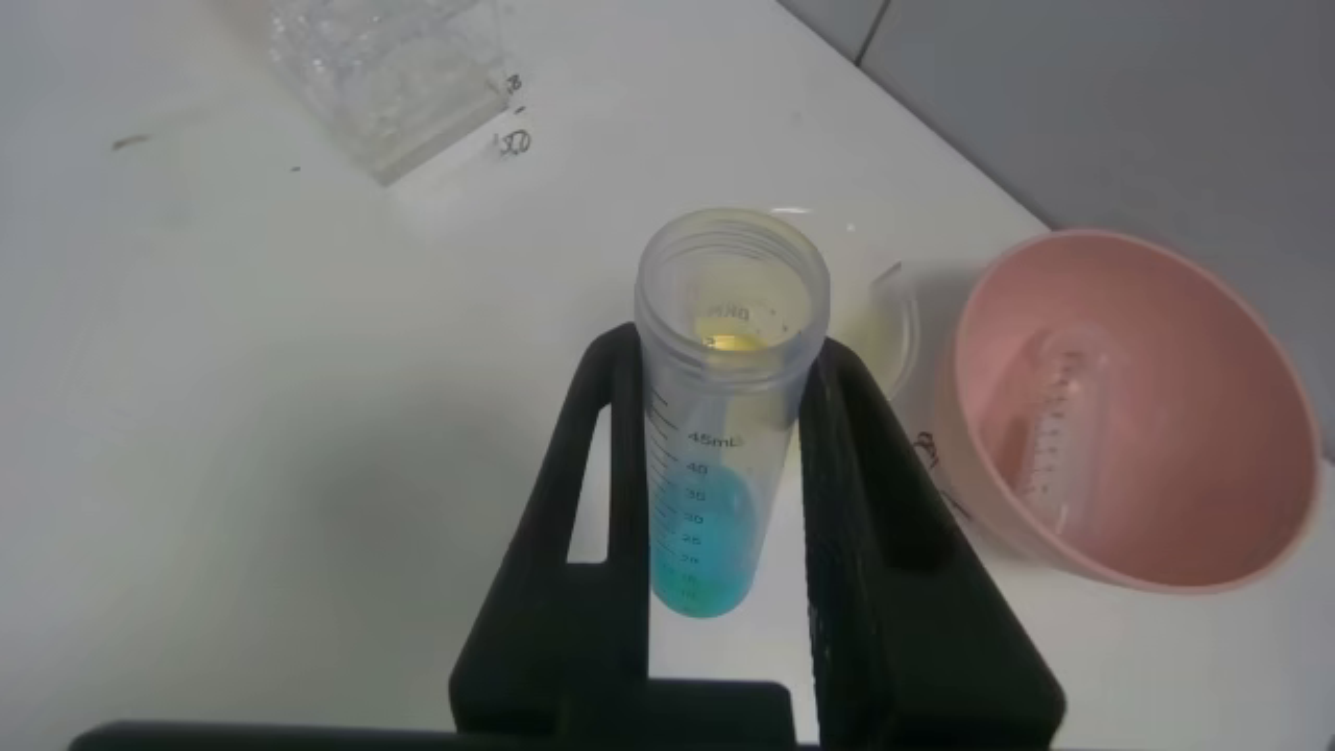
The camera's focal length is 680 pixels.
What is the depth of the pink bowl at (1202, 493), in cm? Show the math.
Physical span ≈ 15.2 cm
Edge pixels: (949, 351), (1317, 479)
Span in the image = √((1317 − 949)² + (479 − 351)²) = 390 px
Depth = focal length × physical span / span in the image = 680 × 15.2 / 390 = 26.5 cm
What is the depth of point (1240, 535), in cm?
26.3
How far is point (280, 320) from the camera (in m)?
0.306
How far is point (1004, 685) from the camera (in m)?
0.066
